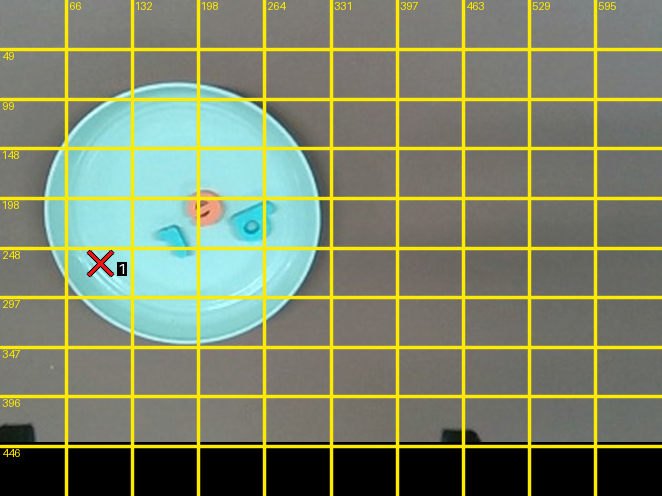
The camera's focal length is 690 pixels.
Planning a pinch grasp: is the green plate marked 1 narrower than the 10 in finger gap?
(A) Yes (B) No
A
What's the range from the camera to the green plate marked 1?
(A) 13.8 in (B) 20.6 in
B
